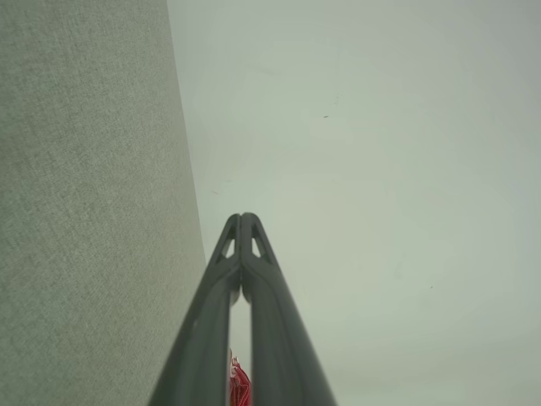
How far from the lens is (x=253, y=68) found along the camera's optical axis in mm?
452

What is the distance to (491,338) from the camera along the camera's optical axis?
2.218ft

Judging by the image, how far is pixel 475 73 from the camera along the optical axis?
462 mm

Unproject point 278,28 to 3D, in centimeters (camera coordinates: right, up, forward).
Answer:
(1.1, 27.0, 43.0)

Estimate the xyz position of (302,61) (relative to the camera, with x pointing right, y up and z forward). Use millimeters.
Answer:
(50, 228, 453)

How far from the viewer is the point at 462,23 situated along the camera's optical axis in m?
0.430

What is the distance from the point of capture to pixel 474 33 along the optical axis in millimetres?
436

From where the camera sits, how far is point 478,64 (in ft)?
1.499

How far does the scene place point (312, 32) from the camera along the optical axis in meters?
0.435

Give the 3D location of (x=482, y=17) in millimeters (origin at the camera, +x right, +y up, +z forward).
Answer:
(312, 274, 426)

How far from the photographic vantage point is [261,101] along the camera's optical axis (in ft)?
1.573

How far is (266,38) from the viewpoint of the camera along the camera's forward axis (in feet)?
1.428
